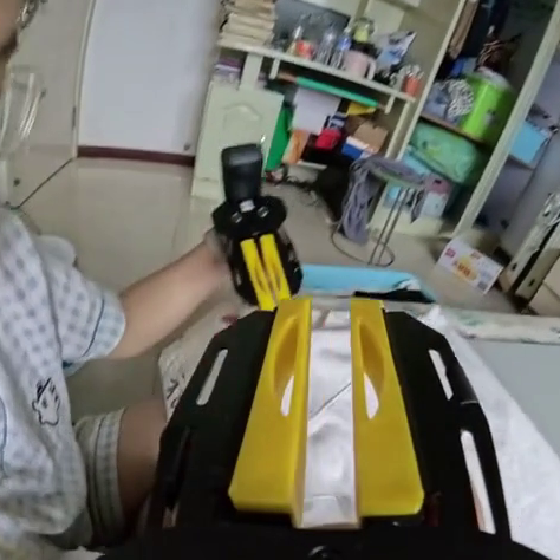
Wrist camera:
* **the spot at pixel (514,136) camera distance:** 193 cm
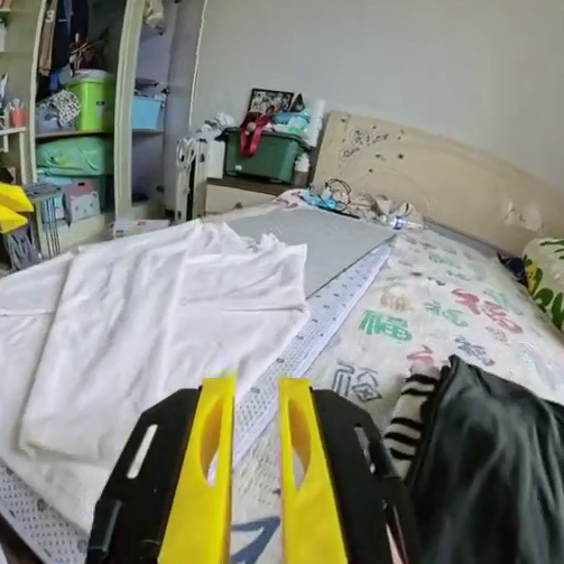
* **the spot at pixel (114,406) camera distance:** 27 cm
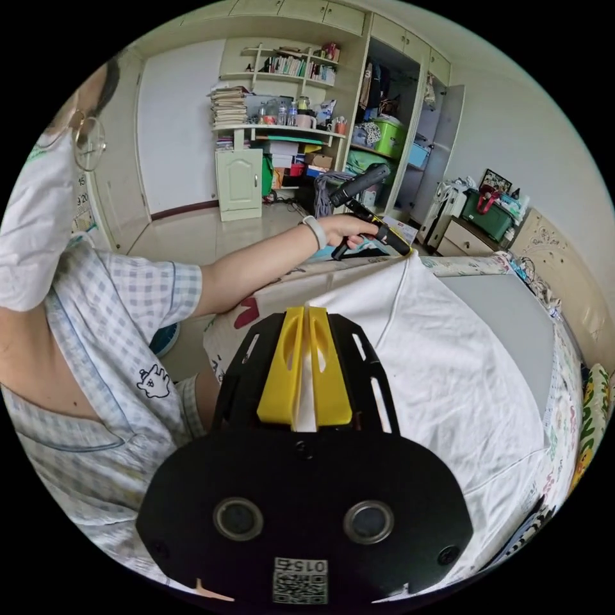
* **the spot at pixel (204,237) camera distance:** 144 cm
